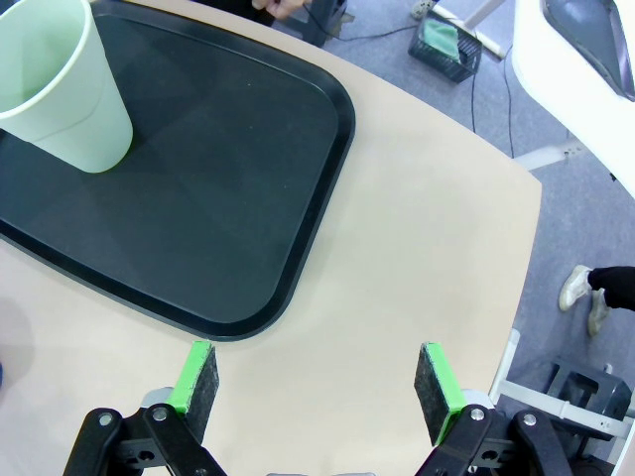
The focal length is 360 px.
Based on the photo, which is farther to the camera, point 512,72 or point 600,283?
point 512,72

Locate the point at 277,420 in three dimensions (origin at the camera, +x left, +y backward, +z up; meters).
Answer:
(0.038, -0.304, -0.161)

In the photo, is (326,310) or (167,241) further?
(326,310)

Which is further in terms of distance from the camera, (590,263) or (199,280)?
(590,263)

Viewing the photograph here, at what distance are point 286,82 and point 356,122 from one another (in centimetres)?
7.9

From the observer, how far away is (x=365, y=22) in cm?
134.8

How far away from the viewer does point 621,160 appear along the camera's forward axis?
0.47 meters

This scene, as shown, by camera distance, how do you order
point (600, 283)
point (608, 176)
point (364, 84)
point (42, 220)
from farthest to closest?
point (608, 176)
point (600, 283)
point (364, 84)
point (42, 220)

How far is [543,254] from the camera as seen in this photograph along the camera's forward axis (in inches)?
57.68

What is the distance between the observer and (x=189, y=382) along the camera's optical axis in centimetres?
10.7

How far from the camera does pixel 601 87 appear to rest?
0.47 m

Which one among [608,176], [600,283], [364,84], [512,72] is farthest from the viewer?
[608,176]

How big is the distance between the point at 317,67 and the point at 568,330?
1.84 meters

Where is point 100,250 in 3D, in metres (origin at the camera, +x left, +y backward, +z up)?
(0.189, -0.272, -0.003)

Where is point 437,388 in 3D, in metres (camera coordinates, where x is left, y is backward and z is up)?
(-0.037, -0.103, -0.045)

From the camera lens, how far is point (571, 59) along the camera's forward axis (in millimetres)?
449

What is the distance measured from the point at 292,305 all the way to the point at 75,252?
203 mm

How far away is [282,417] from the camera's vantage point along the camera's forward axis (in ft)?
1.00

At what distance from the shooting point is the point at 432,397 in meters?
0.11

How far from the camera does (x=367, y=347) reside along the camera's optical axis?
0.33 metres

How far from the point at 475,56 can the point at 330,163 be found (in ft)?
4.86

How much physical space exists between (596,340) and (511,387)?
2.929 feet

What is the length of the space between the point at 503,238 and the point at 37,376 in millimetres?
517
